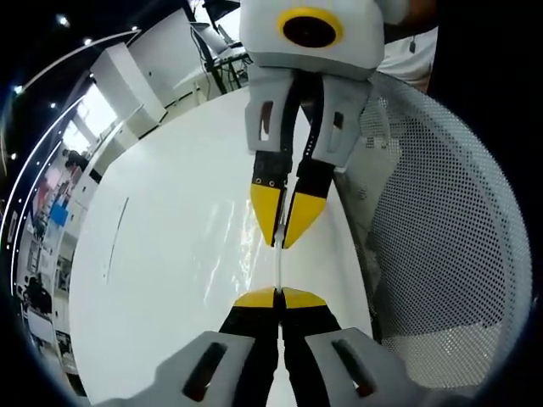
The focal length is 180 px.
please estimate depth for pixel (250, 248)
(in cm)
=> Close to 25.1cm.
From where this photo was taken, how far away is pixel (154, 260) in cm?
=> Its depth is about 28.5cm.
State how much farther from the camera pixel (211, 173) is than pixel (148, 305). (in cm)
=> by 13.0cm
